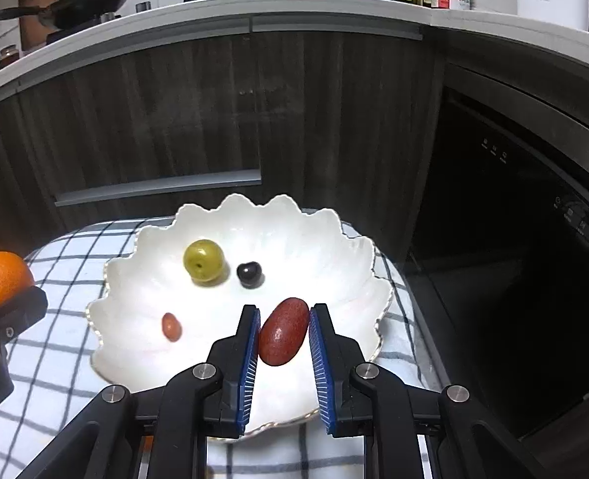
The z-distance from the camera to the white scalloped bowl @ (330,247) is 33.4 cm.
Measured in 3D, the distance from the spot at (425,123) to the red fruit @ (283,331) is 68.3 cm.
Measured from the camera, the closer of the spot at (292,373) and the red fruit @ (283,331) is the red fruit @ (283,331).
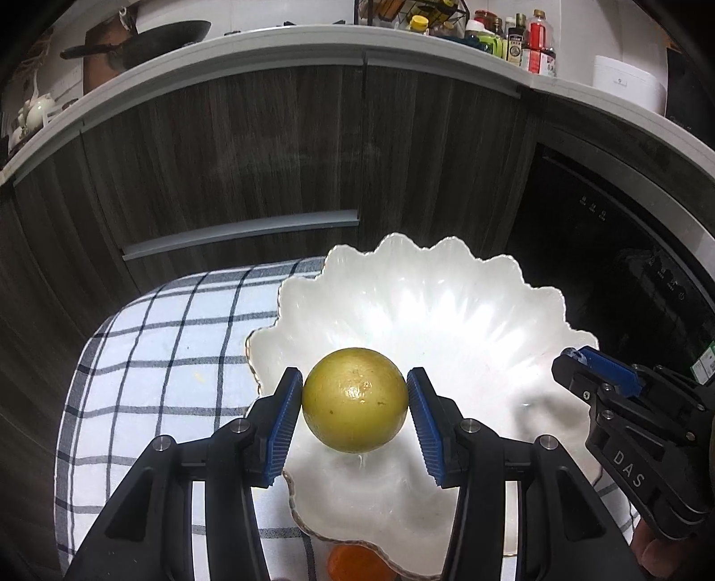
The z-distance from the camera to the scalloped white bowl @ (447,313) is 27.4 cm.
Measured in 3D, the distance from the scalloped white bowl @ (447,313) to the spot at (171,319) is 30.9 cm.
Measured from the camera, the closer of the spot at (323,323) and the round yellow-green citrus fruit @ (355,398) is the round yellow-green citrus fruit @ (355,398).
